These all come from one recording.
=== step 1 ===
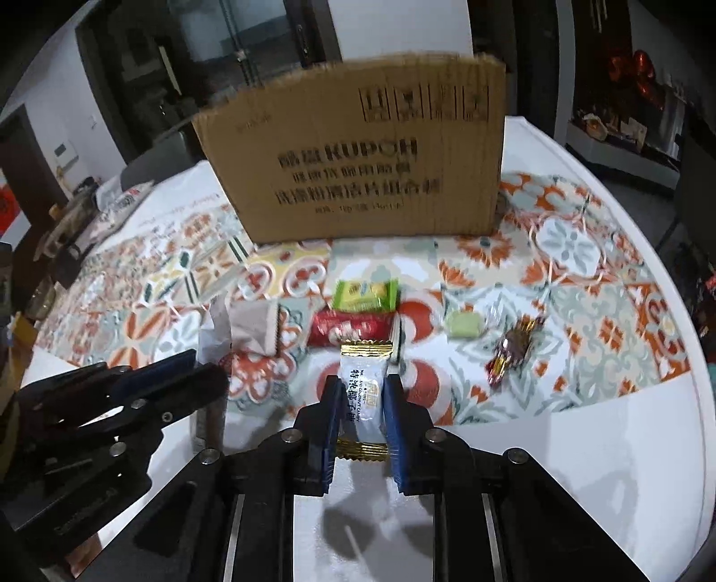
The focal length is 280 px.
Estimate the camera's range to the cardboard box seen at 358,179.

About 19.1 centimeters.

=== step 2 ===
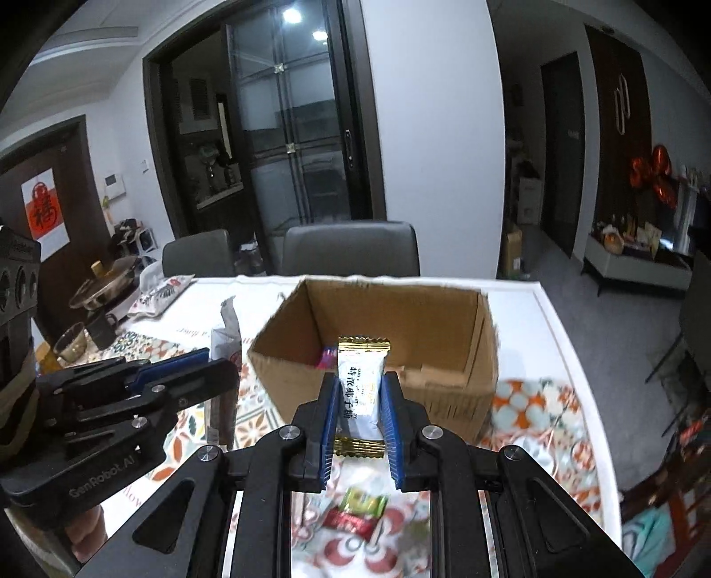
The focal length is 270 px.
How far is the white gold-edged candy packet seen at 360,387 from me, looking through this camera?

About 11.4 centimeters.

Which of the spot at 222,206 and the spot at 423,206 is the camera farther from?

The spot at 222,206.

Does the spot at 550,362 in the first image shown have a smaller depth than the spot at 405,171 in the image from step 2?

Yes.

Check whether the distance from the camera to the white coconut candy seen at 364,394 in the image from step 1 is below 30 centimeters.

Yes.

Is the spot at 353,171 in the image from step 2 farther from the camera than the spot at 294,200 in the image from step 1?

Yes.

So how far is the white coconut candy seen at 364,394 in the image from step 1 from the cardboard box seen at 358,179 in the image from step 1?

About 15.4 centimeters.

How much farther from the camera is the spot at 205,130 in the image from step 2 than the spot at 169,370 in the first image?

188.3 centimeters.

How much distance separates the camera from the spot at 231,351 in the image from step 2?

About 14.6 centimeters.

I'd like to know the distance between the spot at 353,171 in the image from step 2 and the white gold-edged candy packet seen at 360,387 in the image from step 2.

About 139.8 centimeters.

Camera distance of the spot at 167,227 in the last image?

About 163.9 centimeters.

